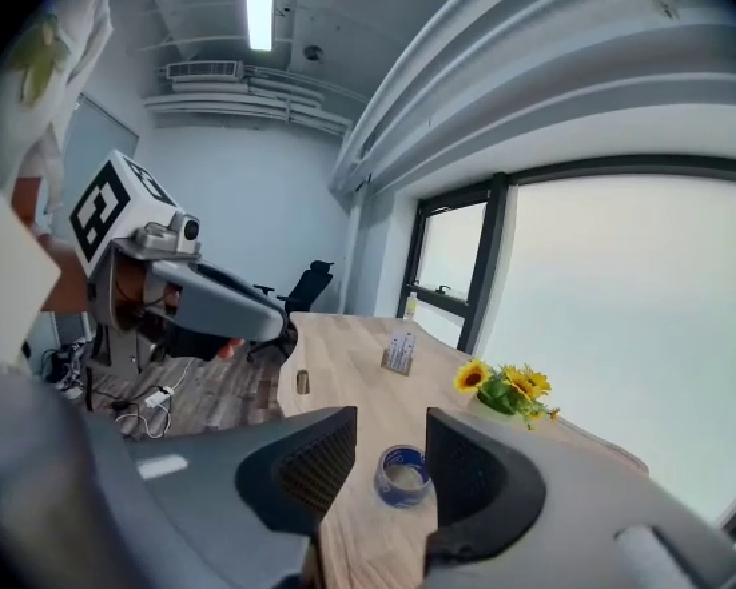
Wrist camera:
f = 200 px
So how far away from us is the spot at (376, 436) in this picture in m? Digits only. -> 0.349
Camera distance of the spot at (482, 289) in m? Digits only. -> 1.057
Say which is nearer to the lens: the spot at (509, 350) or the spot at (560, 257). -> spot at (560, 257)
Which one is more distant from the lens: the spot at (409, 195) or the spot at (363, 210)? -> spot at (363, 210)
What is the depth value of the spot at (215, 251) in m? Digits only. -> 2.246
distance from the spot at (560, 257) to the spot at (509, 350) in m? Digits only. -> 0.555
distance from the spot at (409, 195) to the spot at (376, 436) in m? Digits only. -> 1.928
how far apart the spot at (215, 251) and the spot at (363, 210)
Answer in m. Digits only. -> 1.928
